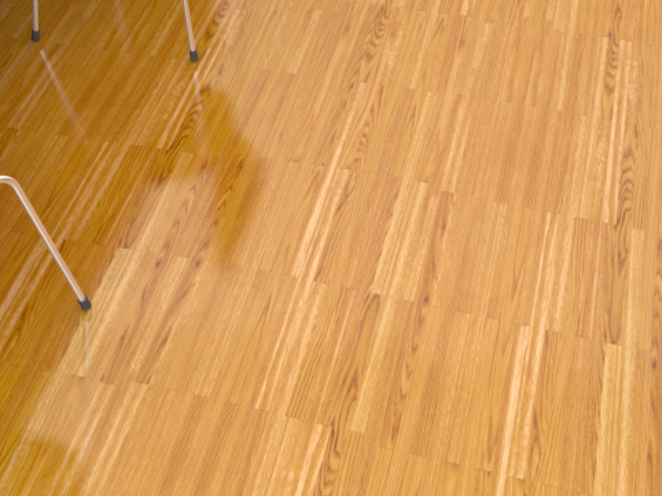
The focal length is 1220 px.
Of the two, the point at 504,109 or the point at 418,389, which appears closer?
the point at 418,389

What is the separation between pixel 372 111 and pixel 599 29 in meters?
0.59

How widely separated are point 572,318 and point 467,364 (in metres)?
0.21

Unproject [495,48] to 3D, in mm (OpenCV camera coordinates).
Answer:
(360, -437, 2637)

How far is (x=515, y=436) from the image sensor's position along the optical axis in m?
1.93

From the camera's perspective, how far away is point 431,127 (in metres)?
2.46

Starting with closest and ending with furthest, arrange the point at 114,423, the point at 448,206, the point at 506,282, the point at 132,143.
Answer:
the point at 114,423, the point at 506,282, the point at 448,206, the point at 132,143

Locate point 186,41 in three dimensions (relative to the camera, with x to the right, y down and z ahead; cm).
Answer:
(-32, -45, 268)

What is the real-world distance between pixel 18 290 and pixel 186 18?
2.35 feet

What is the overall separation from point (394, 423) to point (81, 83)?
109 centimetres

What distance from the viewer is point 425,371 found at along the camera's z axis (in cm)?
202

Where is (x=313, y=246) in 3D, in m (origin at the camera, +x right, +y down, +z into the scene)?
(-0.03, 0.00, 2.23)

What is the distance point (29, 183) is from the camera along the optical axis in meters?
2.38

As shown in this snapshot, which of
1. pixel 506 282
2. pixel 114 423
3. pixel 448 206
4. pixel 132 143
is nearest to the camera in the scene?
pixel 114 423

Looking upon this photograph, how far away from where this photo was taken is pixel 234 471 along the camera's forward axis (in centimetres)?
191

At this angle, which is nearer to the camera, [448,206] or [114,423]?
[114,423]

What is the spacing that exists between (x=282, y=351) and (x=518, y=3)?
3.71ft

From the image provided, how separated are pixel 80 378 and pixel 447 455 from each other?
2.01 ft

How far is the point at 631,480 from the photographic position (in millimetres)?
1864

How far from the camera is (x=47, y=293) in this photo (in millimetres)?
2176

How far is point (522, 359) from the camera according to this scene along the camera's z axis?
6.68ft

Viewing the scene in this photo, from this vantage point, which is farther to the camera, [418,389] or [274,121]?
[274,121]

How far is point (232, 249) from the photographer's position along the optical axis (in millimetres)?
2235
